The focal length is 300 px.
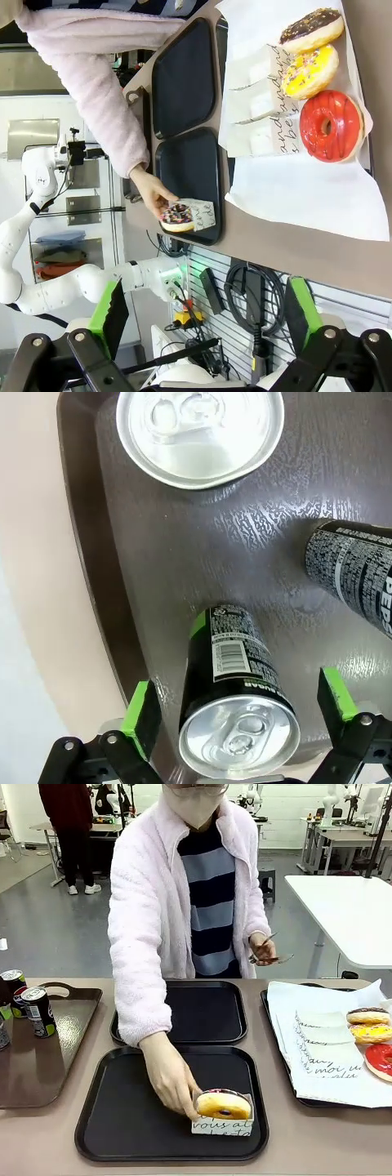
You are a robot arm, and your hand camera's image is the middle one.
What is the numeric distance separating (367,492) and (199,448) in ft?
0.566

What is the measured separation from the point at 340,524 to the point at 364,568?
6.4 centimetres

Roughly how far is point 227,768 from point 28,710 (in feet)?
0.802

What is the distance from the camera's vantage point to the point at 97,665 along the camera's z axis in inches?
9.37

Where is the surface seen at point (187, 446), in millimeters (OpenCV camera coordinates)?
(-3, -42, 81)

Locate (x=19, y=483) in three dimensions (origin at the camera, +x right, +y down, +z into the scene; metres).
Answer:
(-0.141, -0.083, 0.196)

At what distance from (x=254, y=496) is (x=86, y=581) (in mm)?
127

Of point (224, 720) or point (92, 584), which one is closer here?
point (224, 720)

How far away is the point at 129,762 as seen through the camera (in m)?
0.097

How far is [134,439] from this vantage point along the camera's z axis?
0.082 metres

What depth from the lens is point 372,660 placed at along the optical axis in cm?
23.0

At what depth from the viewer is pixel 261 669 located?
0.129 metres

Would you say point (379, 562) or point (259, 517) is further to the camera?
point (259, 517)

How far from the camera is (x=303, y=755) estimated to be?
0.864ft

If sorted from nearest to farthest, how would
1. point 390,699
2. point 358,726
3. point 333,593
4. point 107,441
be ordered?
point 358,726, point 333,593, point 107,441, point 390,699

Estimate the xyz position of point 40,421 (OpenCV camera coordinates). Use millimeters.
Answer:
(-123, -129, 183)

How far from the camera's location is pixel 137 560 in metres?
0.210

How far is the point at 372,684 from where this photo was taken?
9.38 inches

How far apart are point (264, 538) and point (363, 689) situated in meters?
0.176

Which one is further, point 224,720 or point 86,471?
point 86,471

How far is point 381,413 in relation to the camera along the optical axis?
172 millimetres

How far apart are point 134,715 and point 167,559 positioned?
0.116m

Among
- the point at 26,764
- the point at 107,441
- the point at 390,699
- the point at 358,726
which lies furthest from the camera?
the point at 26,764
